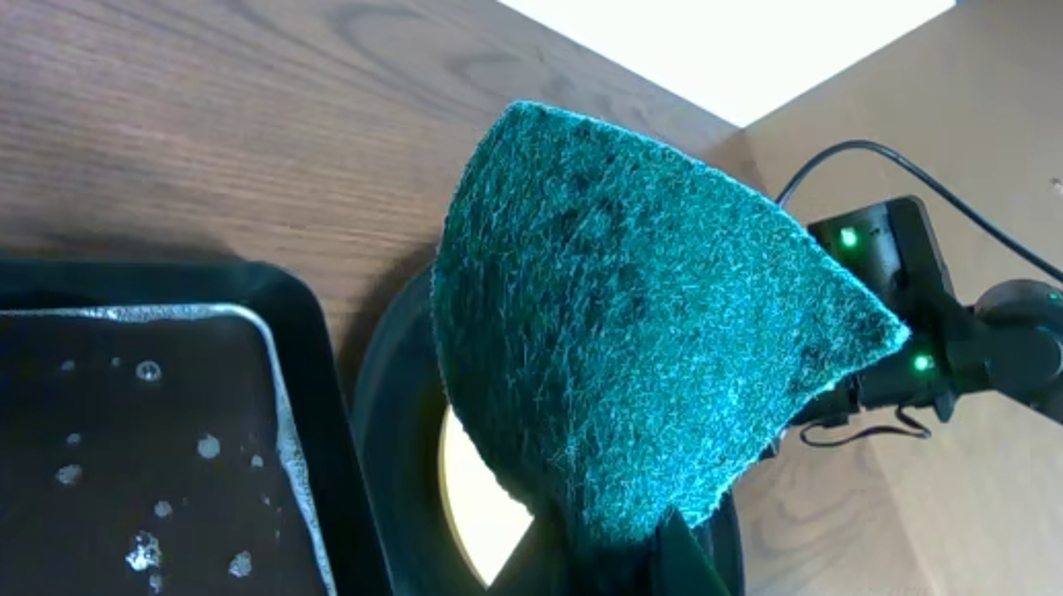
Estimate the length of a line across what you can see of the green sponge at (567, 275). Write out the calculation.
Physical size ≈ 5.9 cm
Opposite edges: (464, 177), (757, 457)
Size in pixels = √((757 - 464)² + (457 - 177)²) = 405 px
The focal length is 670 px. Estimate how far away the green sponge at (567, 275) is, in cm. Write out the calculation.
Depth = focal length · physical size / size in pixels = 670 · 5.9 / 405 = 9.8 cm
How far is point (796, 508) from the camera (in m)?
0.712
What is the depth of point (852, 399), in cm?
40.9
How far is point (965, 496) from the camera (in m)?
0.926
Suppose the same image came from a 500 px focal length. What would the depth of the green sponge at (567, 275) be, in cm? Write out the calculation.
Depth = focal length · physical size / size in pixels = 500 · 5.9 / 405 = 7.3 cm
